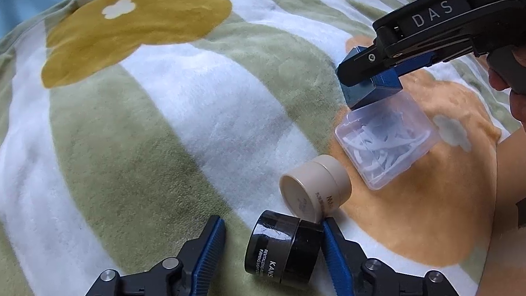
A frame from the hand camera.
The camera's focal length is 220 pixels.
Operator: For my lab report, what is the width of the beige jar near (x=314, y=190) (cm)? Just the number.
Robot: 4.0
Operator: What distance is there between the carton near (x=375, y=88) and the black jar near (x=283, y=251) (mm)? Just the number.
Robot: 124
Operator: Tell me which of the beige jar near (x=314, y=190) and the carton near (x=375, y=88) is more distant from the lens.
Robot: carton
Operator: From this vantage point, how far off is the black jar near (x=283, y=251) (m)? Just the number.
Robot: 0.094
